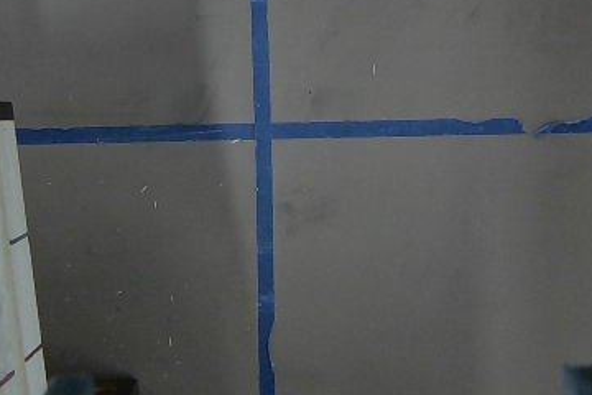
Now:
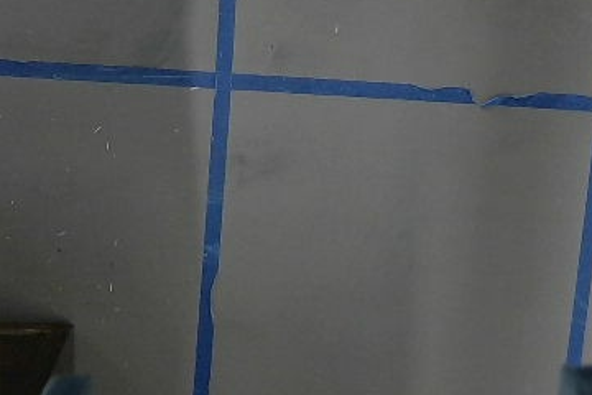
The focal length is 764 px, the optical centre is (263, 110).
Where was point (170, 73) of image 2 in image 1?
[209, 128]
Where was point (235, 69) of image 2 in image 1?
[274, 119]
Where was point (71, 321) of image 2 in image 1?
[134, 376]
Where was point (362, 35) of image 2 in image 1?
[401, 73]
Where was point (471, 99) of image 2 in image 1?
[520, 129]
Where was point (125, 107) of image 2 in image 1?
[169, 165]
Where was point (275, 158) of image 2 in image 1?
[322, 204]
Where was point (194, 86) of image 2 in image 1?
[235, 139]
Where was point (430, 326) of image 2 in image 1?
[496, 363]
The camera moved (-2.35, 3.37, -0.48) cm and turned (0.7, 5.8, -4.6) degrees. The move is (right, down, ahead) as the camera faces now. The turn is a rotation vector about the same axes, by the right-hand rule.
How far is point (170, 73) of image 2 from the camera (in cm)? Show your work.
In image 1: (209, 128)
Lens distortion: small
Without the rotation = (209, 128) rotated by (-0.7, -5.8, 4.6) degrees = (129, 130)
Parallax in y = 130 - 73 = 57 px
Pixels from centre = 130 - 110 = 20 px
Depth = (focal length * move down - pixels from centre * move ahead) / parallax = (764 * 3.37 - 20 * (-0.48)) / 57 = (2574.68 - (-9.6)) / 57 = 2584.28 / 57 = 45.3 cm
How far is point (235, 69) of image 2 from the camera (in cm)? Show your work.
In image 1: (274, 119)
Lens distortion: small
Without the rotation = (274, 119) rotated by (-0.7, -5.8, 4.6) degrees = (195, 126)
Parallax in y = 126 - 69 = 57 px
Pixels from centre = 126 - 110 = 16 px
Depth = (focal length * move down - pixels from centre * move ahead) / parallax = (764 * 3.37 - 16 * (-0.48)) / 57 = (2574.68 - (-7.68)) / 57 = 2582.36 / 57 = 45.3 cm
